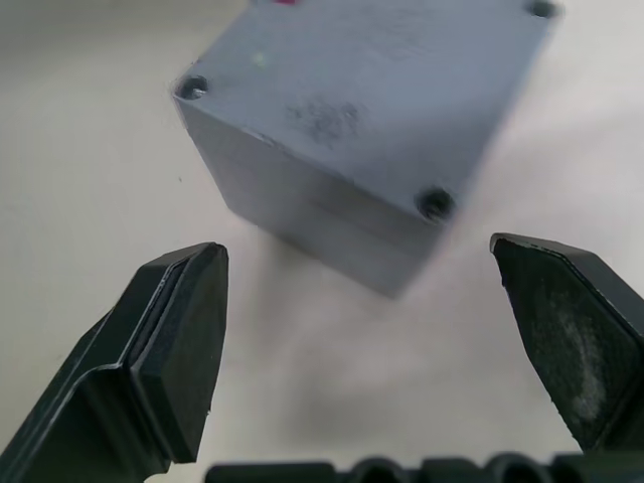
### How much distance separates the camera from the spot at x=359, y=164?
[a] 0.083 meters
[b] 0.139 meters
[a] 0.083 meters

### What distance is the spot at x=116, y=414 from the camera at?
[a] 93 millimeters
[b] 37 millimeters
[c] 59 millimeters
[c] 59 millimeters

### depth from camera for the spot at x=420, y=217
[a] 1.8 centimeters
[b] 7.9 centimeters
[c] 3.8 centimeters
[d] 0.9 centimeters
[b] 7.9 centimeters

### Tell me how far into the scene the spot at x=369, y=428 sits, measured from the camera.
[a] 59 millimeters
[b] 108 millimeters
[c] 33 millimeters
[b] 108 millimeters

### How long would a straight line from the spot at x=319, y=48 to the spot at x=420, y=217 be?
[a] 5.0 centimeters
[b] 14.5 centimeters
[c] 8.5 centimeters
[a] 5.0 centimeters

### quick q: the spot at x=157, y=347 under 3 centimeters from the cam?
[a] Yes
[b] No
[b] No

